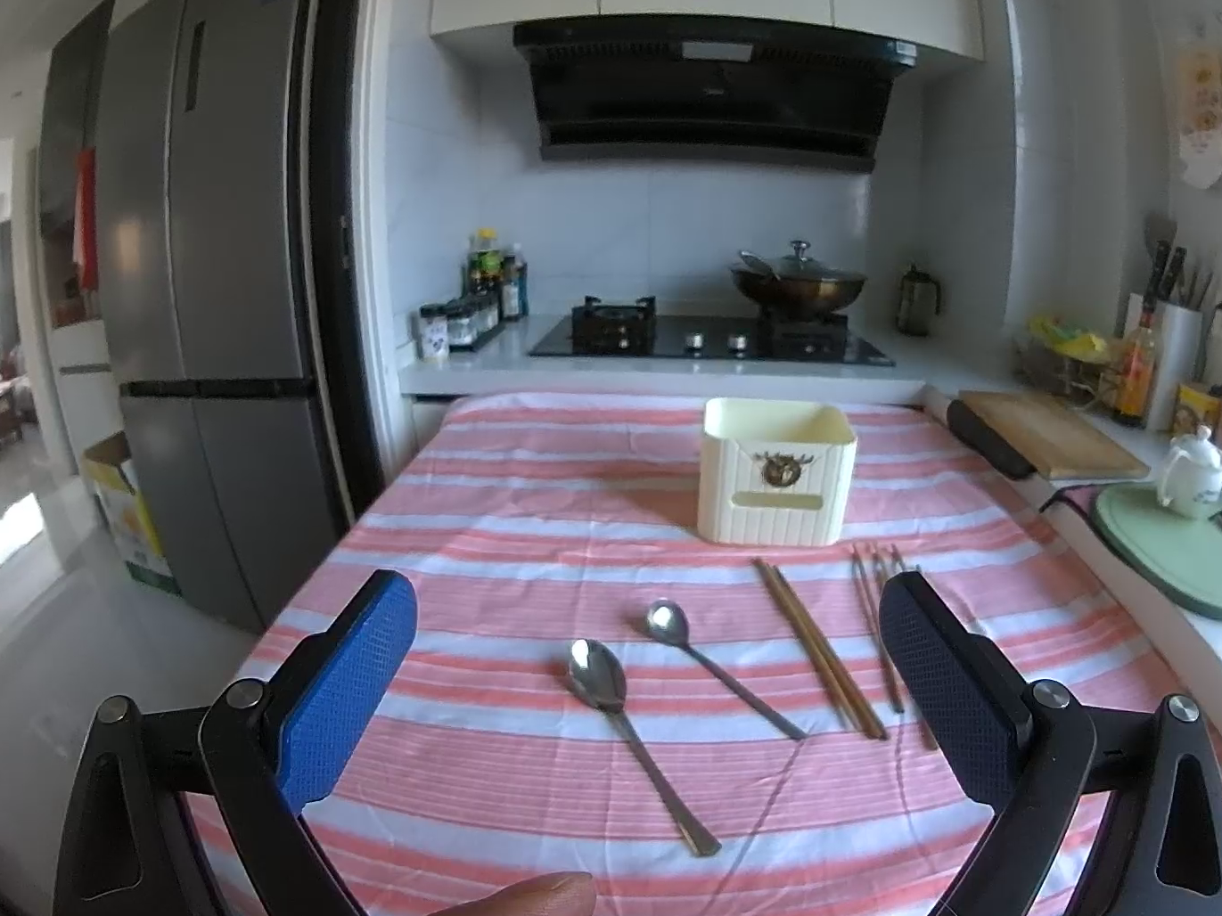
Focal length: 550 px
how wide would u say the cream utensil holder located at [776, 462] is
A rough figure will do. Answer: It's about 157 mm across.
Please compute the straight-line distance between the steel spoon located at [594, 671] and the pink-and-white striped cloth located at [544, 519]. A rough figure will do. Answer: It comes to 264 mm.
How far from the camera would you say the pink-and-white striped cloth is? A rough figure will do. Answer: 627 mm from the camera.
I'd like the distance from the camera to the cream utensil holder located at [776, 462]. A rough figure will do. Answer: 541 mm or so.
